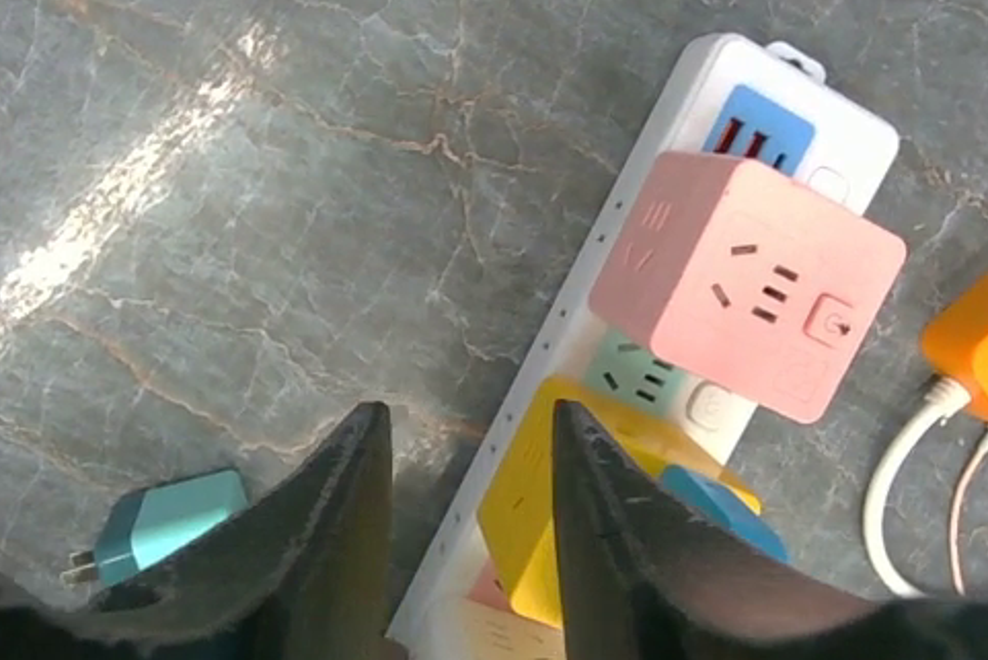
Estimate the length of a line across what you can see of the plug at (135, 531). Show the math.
Actual size ≈ 7.6 cm
Opposite edges: (62, 578), (235, 470)
Size in the image = √((235 − 62)² + (578 − 470)²) = 204 px
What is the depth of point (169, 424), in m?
0.313
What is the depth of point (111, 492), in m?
0.315
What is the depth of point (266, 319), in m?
0.310
